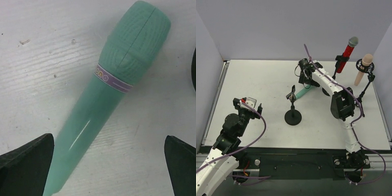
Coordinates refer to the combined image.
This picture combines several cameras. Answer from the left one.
Where does the mint-green microphone at pixel (88,124) sit laterally compared with the fingertips? Answer: 1.9 centimetres to the left
Along the approach axis, how far is the mint-green microphone at pixel (88,124) ahead of the jaws? Answer: 2.9 centimetres
